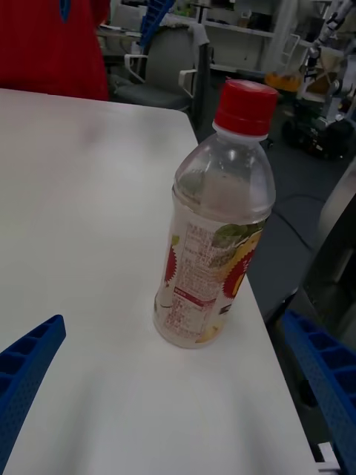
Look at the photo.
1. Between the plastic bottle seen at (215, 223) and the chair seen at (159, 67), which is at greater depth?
The chair
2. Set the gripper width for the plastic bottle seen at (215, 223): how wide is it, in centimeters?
5.9 centimeters
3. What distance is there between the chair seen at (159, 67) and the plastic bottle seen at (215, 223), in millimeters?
2915 millimeters
